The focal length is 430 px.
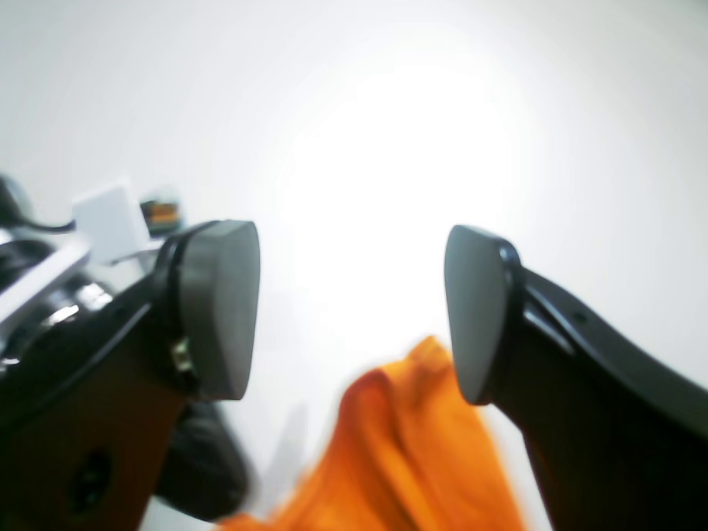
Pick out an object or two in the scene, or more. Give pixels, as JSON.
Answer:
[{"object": "shirt", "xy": [423, 455]}]

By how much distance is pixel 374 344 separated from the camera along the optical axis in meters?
0.281

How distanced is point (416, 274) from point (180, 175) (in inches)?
7.86

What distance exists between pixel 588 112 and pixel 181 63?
13.94 inches

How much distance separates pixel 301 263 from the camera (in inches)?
11.97

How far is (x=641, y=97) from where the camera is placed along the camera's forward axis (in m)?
0.353

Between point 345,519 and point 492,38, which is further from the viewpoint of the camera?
point 492,38

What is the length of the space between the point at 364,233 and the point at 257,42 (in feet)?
0.742

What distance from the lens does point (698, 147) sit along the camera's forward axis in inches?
13.06

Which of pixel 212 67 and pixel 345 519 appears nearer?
pixel 345 519

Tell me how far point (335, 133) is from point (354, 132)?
0.050ft

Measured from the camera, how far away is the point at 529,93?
1.176ft

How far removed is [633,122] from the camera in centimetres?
34.3

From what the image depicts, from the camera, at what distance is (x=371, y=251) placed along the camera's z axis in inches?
12.12

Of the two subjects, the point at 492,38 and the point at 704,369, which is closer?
the point at 704,369

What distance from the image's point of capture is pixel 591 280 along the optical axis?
293 mm

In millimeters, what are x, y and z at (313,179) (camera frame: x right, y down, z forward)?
(-32, -68, 335)

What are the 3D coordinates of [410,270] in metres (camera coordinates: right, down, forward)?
(0.040, 0.003, 0.301)
